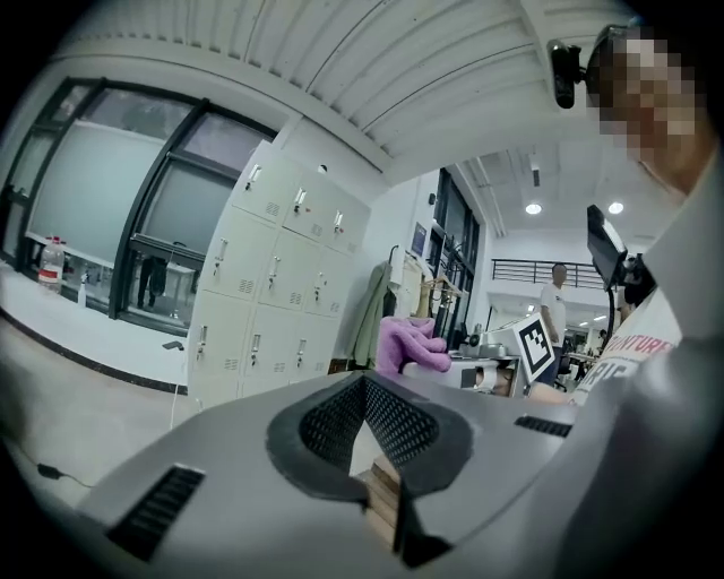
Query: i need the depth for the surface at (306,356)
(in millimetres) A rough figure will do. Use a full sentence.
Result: In this image, the depth of the surface at (306,356) is roughly 1100 millimetres.
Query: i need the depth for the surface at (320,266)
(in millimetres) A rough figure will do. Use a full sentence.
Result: In this image, the depth of the surface at (320,266) is roughly 1113 millimetres.
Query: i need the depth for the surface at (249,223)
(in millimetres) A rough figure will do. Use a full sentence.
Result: In this image, the depth of the surface at (249,223) is roughly 796 millimetres.
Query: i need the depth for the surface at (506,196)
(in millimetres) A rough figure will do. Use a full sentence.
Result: In this image, the depth of the surface at (506,196) is roughly 4161 millimetres.
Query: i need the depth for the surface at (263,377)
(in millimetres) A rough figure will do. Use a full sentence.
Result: In this image, the depth of the surface at (263,377) is roughly 911 millimetres.
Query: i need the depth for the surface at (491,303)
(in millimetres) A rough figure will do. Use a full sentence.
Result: In this image, the depth of the surface at (491,303) is roughly 6219 millimetres.
